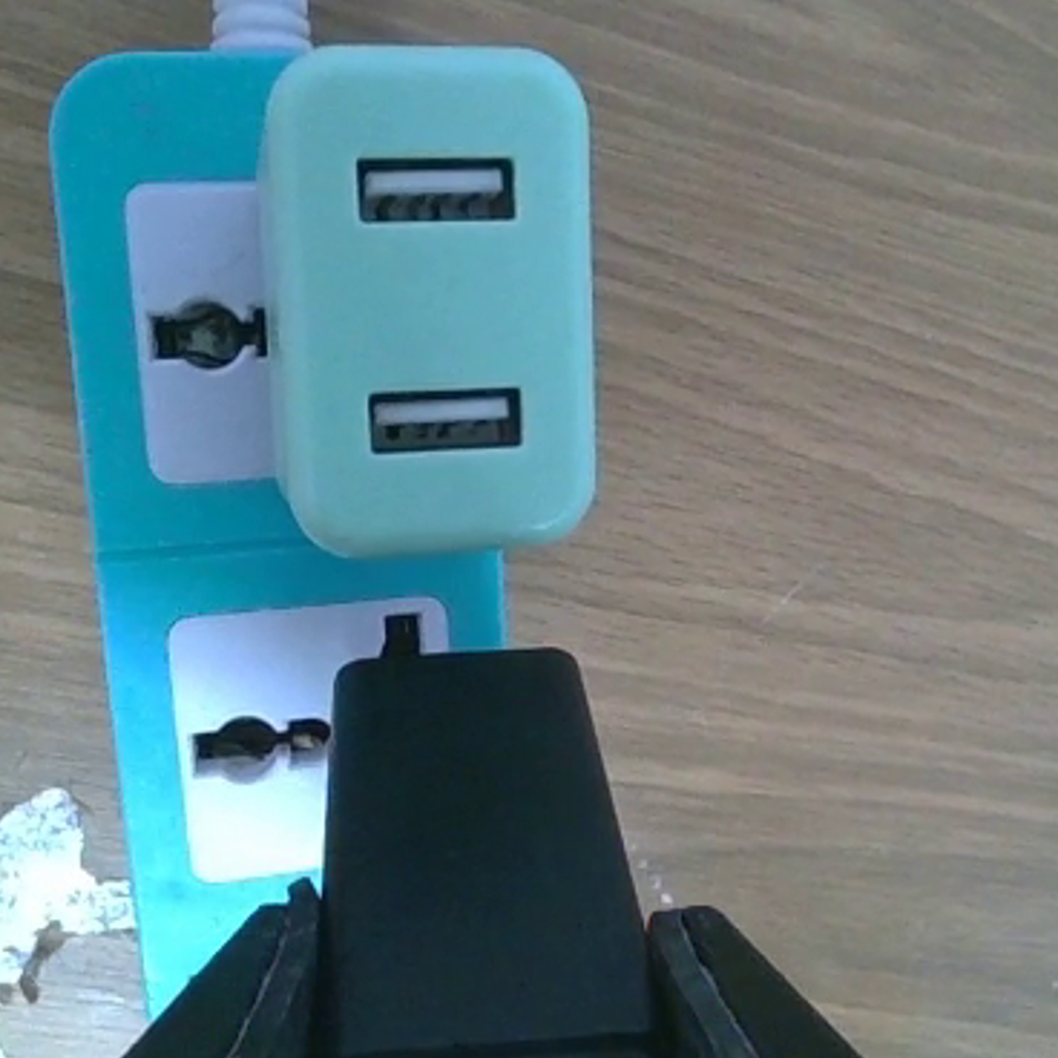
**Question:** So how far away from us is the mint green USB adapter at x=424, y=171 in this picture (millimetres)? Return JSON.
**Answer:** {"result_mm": 88}

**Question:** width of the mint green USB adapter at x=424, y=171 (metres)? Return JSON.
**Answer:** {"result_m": 0.026}

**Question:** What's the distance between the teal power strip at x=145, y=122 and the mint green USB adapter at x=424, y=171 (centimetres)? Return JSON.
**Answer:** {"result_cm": 5.1}

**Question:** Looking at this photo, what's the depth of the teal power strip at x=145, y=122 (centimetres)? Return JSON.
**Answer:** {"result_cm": 12.3}

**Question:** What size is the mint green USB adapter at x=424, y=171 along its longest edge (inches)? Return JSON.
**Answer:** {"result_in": 1.5}

